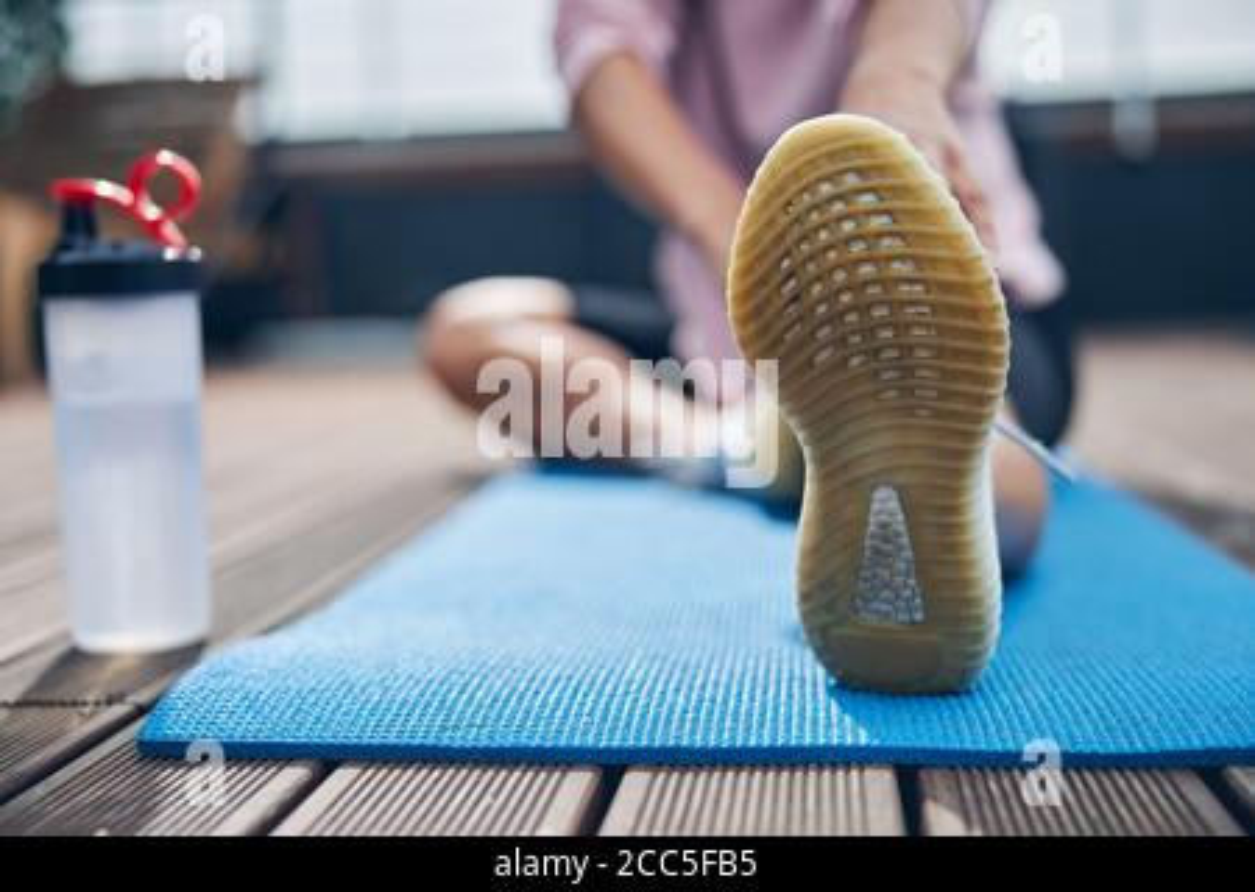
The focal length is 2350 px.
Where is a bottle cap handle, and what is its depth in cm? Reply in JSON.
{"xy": [140, 193], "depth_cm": 125.1}
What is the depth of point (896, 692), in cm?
111.9
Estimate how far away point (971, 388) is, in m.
1.035
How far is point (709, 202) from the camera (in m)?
1.519
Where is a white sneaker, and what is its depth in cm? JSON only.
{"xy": [879, 400], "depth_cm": 105.1}
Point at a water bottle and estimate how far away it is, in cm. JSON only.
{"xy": [129, 413], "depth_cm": 126.4}
